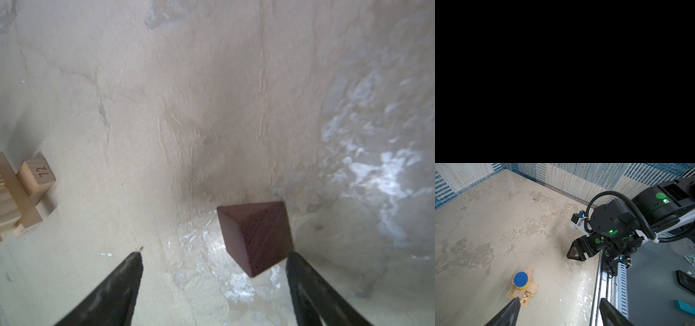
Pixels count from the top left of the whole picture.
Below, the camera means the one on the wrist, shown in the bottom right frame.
the yellow cylinder at column 524, row 287 sideways distance from gripper (m; count right as positive) ... -0.084
the blue disc at column 520, row 279 lateral side ... left
